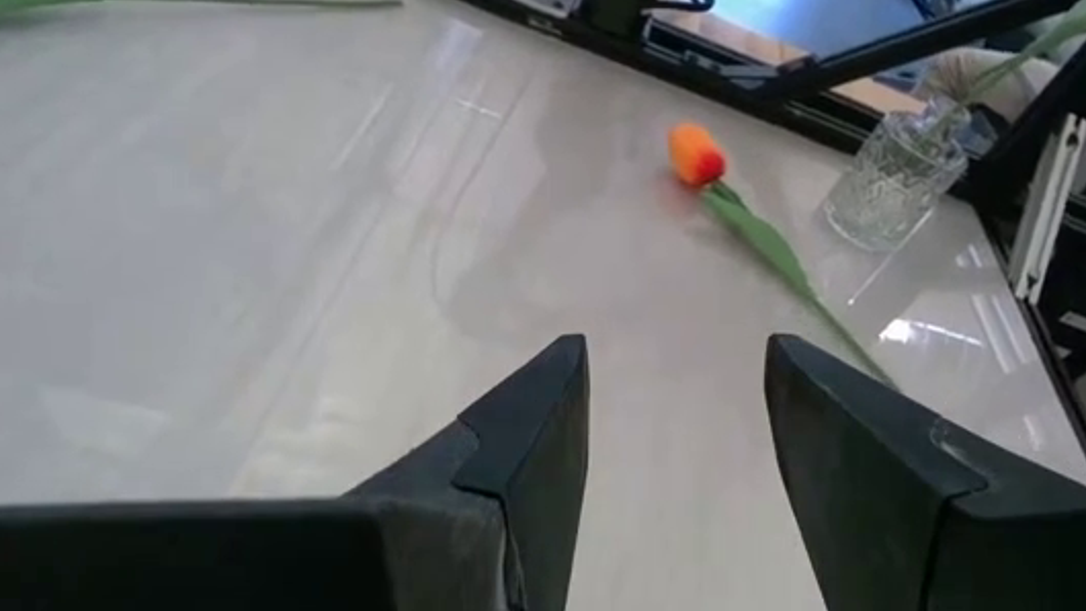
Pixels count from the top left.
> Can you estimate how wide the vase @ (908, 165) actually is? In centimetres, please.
6.1 centimetres
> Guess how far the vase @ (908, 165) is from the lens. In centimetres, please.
44.0 centimetres
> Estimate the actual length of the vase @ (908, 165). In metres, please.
0.109 metres
